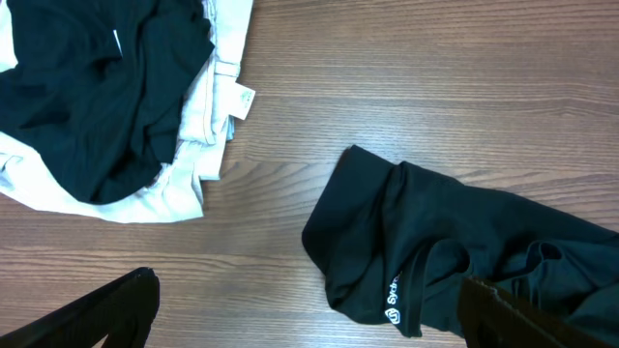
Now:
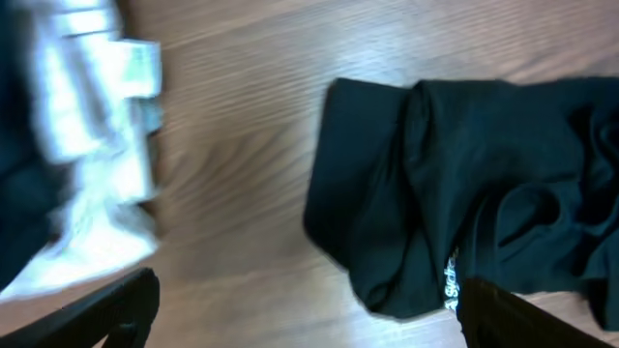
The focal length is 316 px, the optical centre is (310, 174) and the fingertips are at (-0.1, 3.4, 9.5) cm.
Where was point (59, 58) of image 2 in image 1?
[207, 83]
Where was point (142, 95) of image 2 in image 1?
[237, 116]
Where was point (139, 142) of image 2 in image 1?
[223, 144]
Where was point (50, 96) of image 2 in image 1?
[192, 100]
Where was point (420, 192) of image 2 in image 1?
[386, 228]
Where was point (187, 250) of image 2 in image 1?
[215, 228]
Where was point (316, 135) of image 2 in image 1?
[329, 177]
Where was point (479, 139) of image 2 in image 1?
[431, 207]
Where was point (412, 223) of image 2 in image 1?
[377, 249]
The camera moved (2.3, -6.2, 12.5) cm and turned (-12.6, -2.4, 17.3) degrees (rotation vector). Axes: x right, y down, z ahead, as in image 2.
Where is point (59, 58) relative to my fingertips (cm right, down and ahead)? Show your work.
Match in image 1: (207, 83)
Lens distortion: small
With the camera's turn undone = (207, 83) rotated by (12.6, 2.4, -17.3) degrees = (179, 41)
Disparity in x = 179 - 59 = 120 px
Pixels from centre = 179 - 310 = -131 px
Depth = (focal length · move right - pixels from centre · move ahead) / disparity = (316 · 2.3 - (-131) · 12.5) / 120 = (726.8 - (-1637.5)) / 120 = 2364.3 / 120 = 19.7 cm
Right of the camera ≈ -15.9 cm
Down from the camera ≈ -7.4 cm
From the fingertips = (right, down, depth) - fingertips = (-15.9, -7.4, 19.7) - (-0.1, 3.4, 9.5) = (-15.8, -10.8, 10.2) cm
Between the fingers? no
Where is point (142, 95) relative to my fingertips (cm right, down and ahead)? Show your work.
Match in image 1: (237, 116)
Lens distortion: small
With the camera's turn undone = (237, 116) rotated by (12.6, 2.4, -17.3) degrees = (221, 66)
Disparity in x = 221 - 142 = 79 px
Pixels from centre = 221 - 310 = -89 px
Depth = (focal length · move right - pixels from centre · move ahead) / disparity = (316 · 2.3 - (-89) · 12.5) / 79 = (726.8 - (-1112.5)) / 79 = 1839.3 / 79 = 23.3 cm
Right of the camera = (x - centre x) · depth / focal length = (142 - 310) · 23.3 / 316 = -12.4 cm
Down from the camera = (y - centre y) · depth / focal length = (95 - 174) · 23.3 / 316 = -5.8 cm
From the fingertips = (right, down, depth) - fingertips = (-12.4, -5.8, 23.3) - (-0.1, 3.4, 9.5) = (-12.3, -9.2, 13.8) cm
Between the fingers? no
